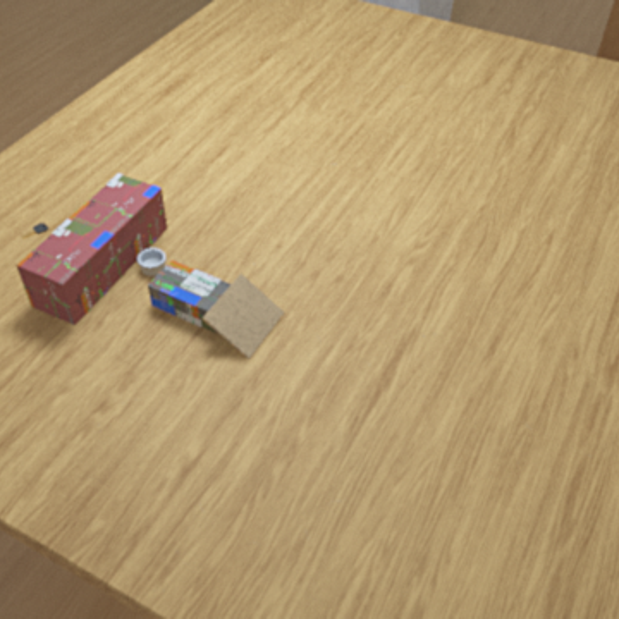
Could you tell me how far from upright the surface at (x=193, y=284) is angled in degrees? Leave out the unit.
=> 90
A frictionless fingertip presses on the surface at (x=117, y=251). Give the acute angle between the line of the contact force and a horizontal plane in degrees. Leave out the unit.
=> 0
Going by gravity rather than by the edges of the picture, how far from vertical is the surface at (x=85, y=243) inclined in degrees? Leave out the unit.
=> 90
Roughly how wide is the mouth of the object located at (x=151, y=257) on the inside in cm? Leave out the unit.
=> 3.0
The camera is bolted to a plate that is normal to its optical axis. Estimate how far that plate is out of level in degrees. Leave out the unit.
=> 43
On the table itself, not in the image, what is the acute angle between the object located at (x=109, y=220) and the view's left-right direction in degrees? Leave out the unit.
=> 64
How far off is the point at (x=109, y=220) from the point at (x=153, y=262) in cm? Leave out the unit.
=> 8.1
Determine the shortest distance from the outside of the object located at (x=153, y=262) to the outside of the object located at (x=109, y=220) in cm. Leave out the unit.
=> 0.8
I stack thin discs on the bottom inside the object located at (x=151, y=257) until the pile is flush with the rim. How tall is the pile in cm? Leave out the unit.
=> 1.4
